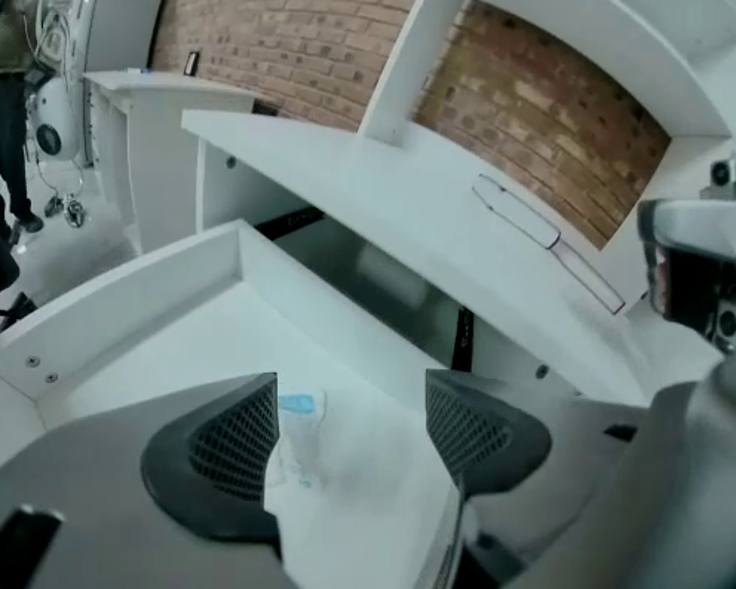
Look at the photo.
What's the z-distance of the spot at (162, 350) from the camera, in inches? 7.3
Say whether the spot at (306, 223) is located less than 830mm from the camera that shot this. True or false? True.
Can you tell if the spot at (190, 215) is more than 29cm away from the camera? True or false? True.
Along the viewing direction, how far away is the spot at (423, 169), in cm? 38.2
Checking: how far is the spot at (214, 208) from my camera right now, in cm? 21.7
